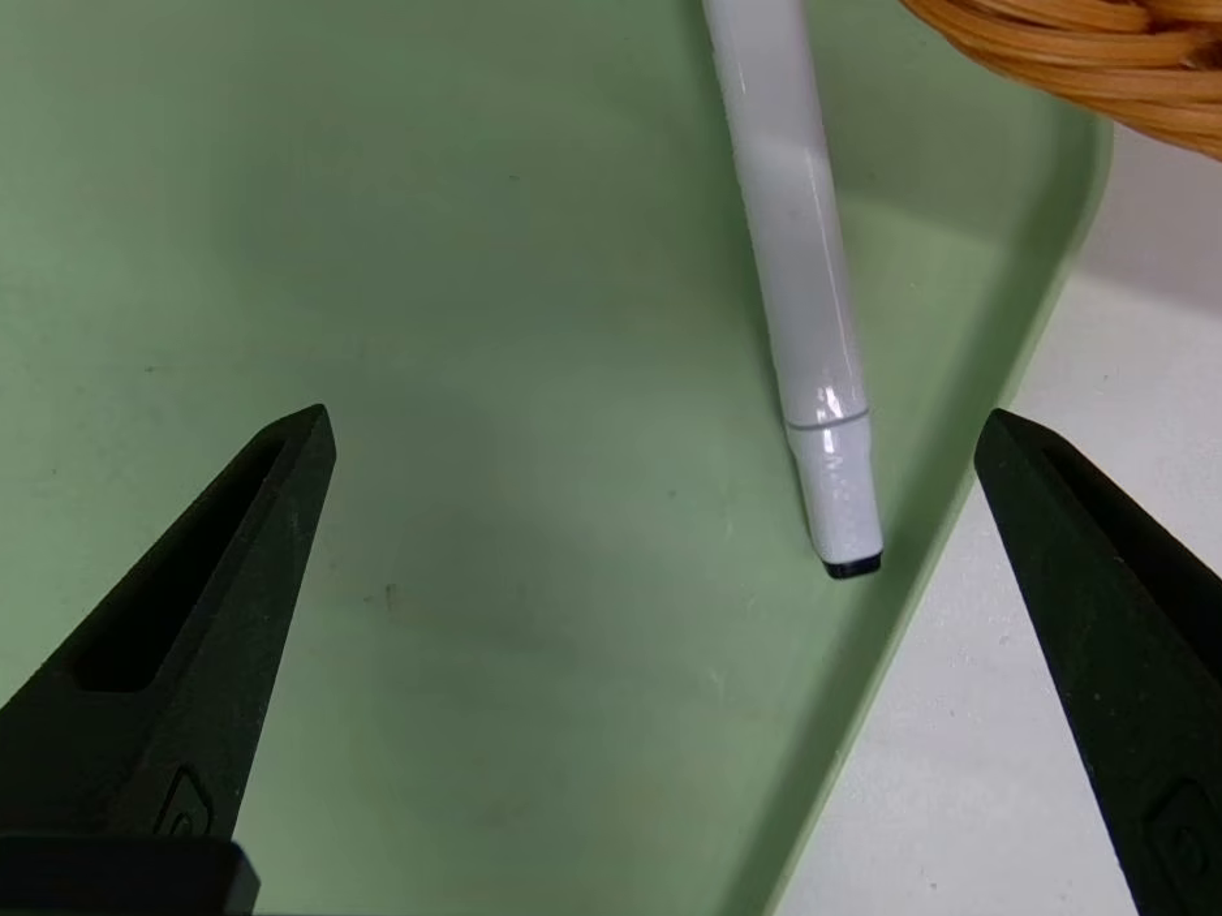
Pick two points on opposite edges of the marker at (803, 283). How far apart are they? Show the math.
Actual size ~ 1.5 cm
Edge pixels: (761, 291), (847, 275)
Size in pixels = sqrt((847 - 761)**2 + (291 - 275)**2) = 87 px
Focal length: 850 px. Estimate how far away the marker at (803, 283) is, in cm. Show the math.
Depth = focal length * actual size / size in pixels = 850 * 1.5 / 87 = 14.7 cm
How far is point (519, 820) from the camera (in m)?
0.21
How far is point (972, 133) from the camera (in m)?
0.16
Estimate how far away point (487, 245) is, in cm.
16.8
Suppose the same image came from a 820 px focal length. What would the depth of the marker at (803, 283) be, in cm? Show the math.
Depth = focal length * actual size / size in pixels = 820 * 1.5 / 87 = 14.1 cm
